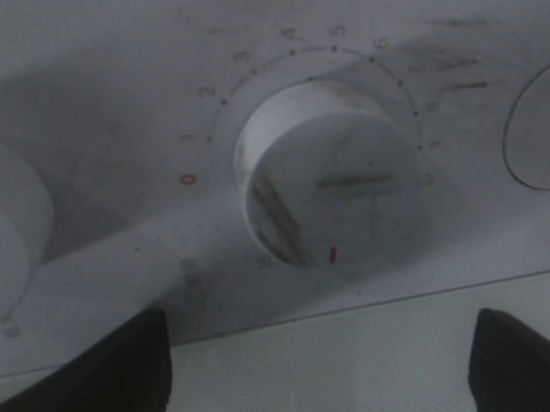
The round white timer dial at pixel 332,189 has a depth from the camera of 10 centimetres.
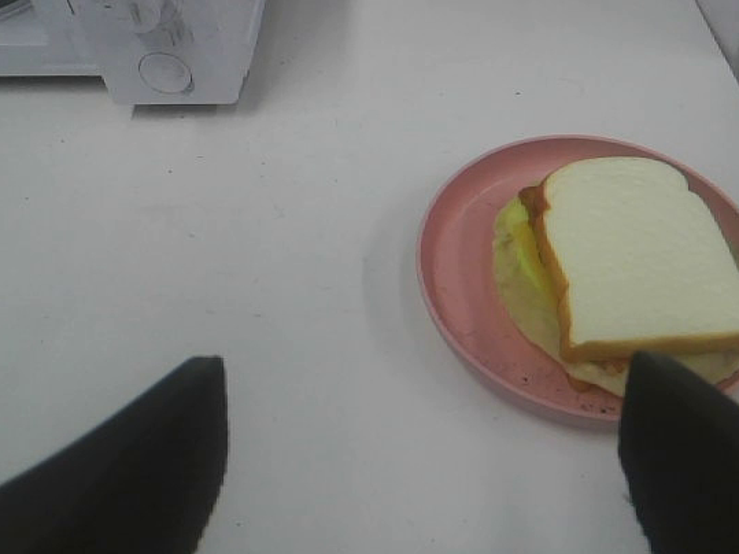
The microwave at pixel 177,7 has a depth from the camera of 45 centimetres.
